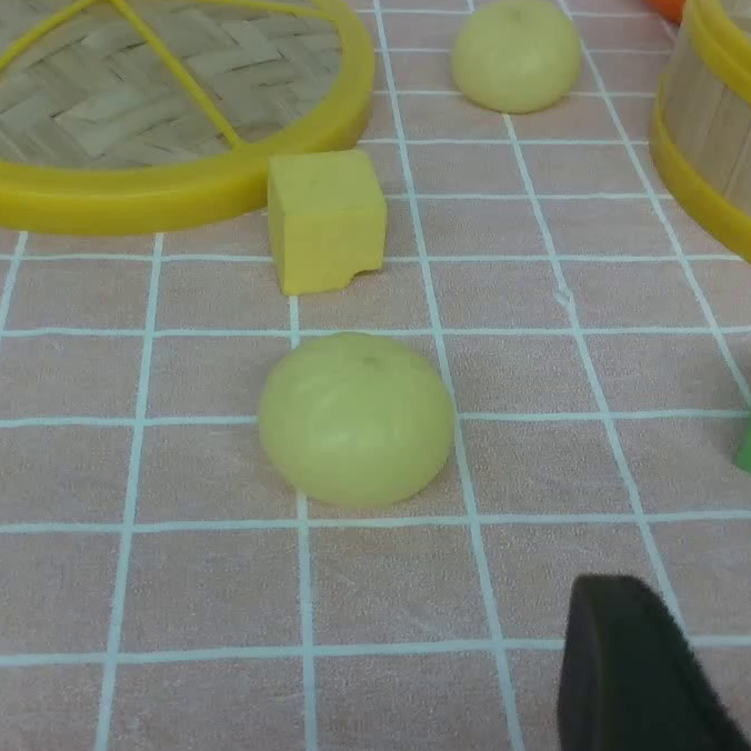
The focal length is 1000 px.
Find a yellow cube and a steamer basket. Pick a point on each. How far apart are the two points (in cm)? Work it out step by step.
Yellow cube: pixel (323, 186), depth ≈ 33.4 cm
Steamer basket: pixel (71, 108), depth ≈ 37.5 cm
Offset across the image ≈ 10.1 cm
Depth offset = 37.5 - 33.4 = 4.1 cm
Total distance = √(offset across the image² + depth offset²) = √(10.1² + 4.1²) = 10.9 cm
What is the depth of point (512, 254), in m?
0.369
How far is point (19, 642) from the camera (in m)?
0.246
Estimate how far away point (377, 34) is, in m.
0.480
